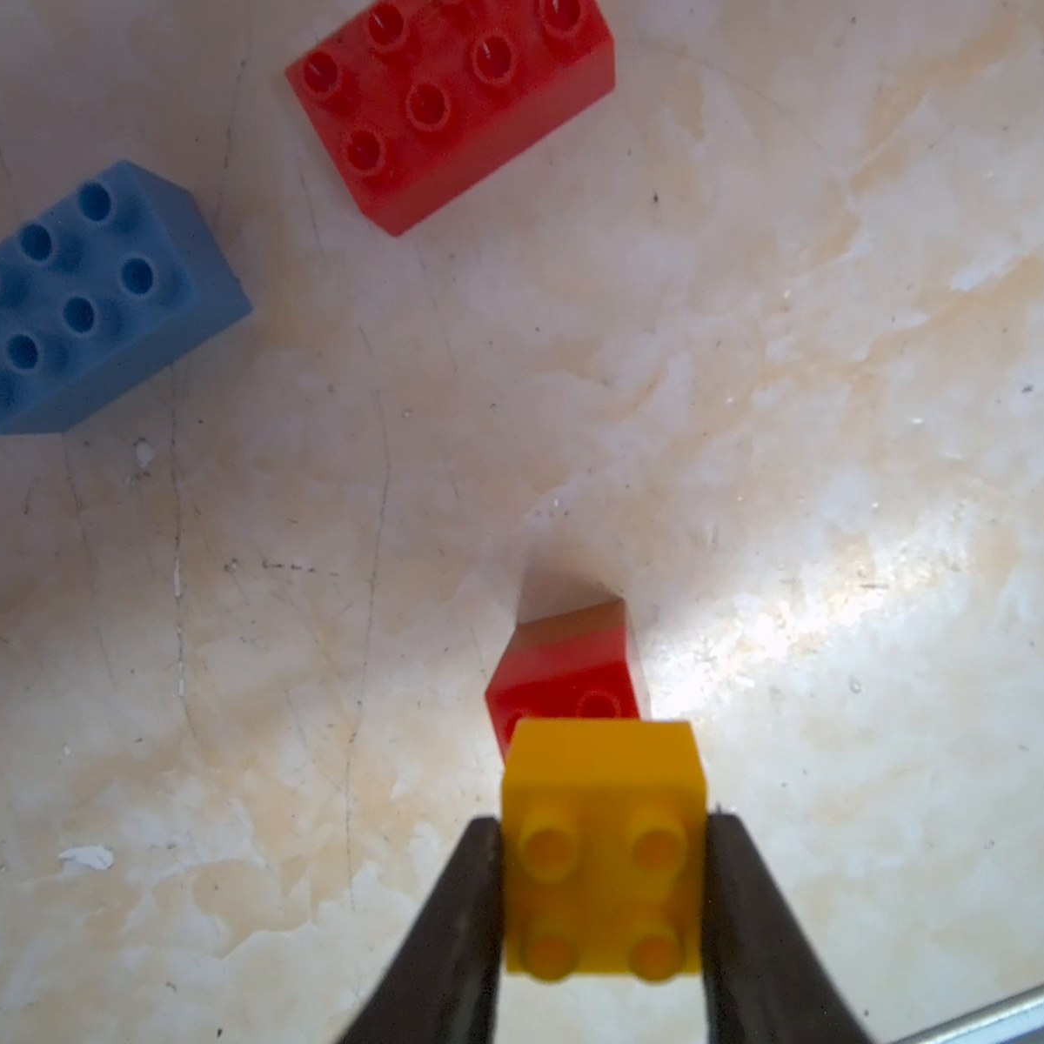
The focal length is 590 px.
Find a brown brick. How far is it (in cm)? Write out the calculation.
Position in the image: (574, 623)
Edges: (513, 636), (625, 614)
Apparent span = sqrt((625 - 513)^2 + (636 - 614)^2) = 114 px
Real span ≈ 3.0 cm
Depth = focal length * real span / apparent span = 590 * 3.0 / 114 = 15.5 cm
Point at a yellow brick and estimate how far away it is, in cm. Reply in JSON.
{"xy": [605, 768], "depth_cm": 9.1}
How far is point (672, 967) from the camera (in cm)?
8.6
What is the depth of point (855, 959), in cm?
17.5
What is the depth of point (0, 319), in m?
0.134
